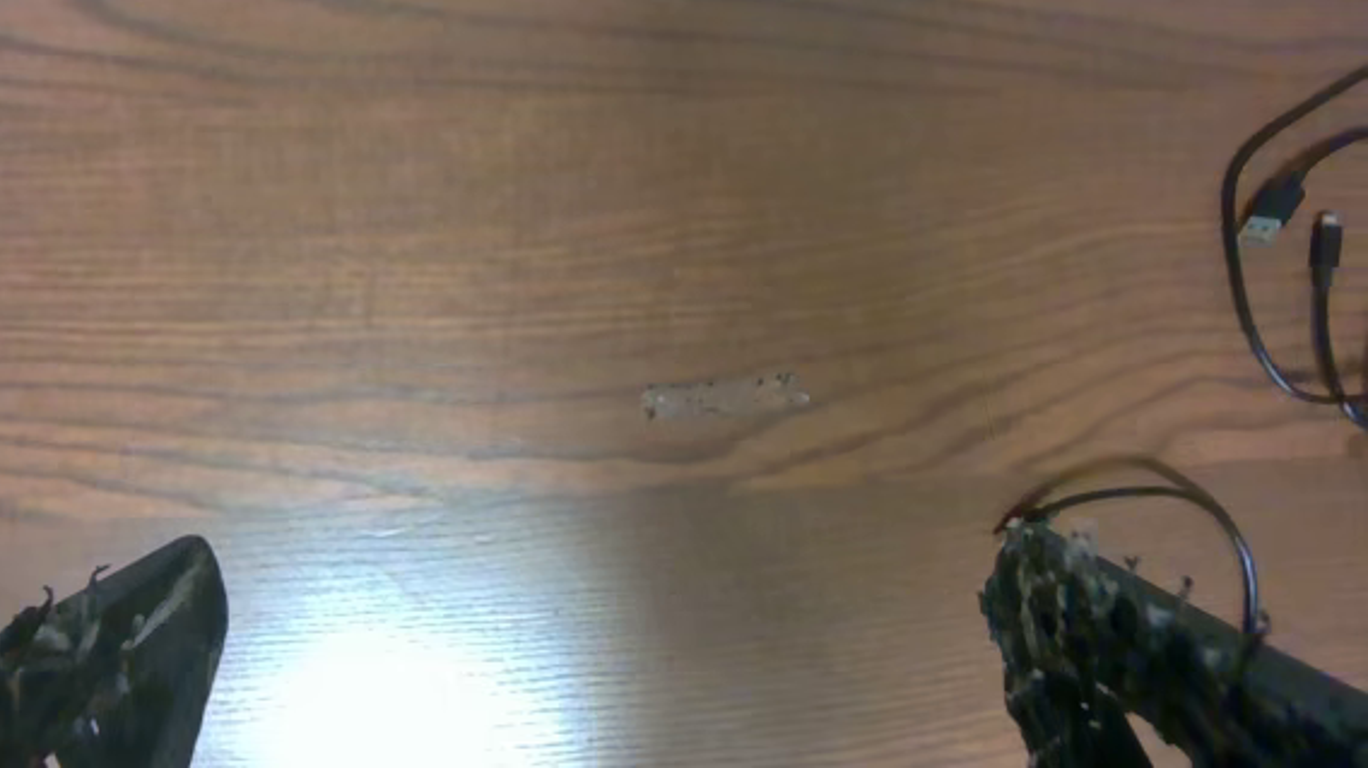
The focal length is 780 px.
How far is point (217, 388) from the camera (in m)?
0.36
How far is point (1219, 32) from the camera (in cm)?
39.2
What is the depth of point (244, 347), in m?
0.36
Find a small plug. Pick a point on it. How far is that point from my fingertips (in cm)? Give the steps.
Where the fingertips would meet: pixel (588, 617), depth: about 9.5 cm
Small plug: pixel (1280, 198), depth: about 38.7 cm
Ahead = object depth - fingertip depth = 38.7 - 9.5 = 29.2 cm
Right of the fingertips: about 34.6 cm
Down from the fingertips: about -10.1 cm
Total distance = sqrt(ahead^2 + right^2 + down^2) = sqrt(29.2^2 + 34.6^2 + (-10.1)^2) = 46.4 cm
